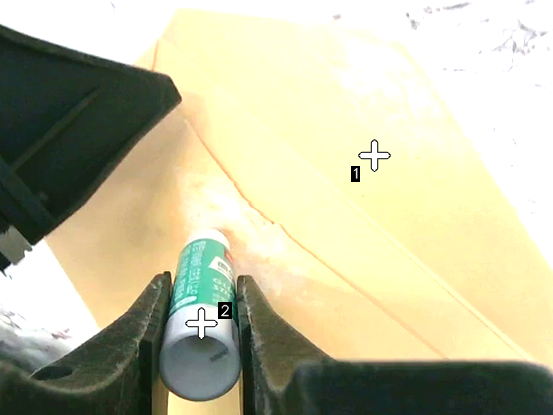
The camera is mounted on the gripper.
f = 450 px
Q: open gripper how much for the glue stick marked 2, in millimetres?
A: 17 millimetres
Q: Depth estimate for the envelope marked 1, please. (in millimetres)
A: 215 millimetres
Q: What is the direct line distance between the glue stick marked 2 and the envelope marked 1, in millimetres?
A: 143 millimetres
